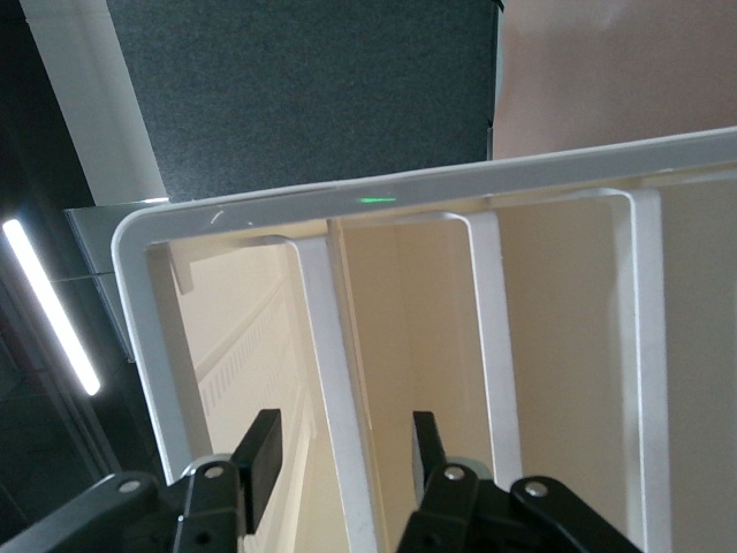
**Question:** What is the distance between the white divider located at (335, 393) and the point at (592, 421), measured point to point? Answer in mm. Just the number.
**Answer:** 143

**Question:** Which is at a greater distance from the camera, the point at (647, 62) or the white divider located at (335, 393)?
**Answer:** point at (647, 62)

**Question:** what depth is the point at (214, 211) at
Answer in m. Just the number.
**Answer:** 0.161

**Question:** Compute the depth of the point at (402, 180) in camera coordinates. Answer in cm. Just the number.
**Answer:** 16.4

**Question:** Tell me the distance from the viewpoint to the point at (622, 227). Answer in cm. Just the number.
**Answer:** 18.9

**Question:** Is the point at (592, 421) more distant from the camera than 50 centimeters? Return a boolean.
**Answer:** False

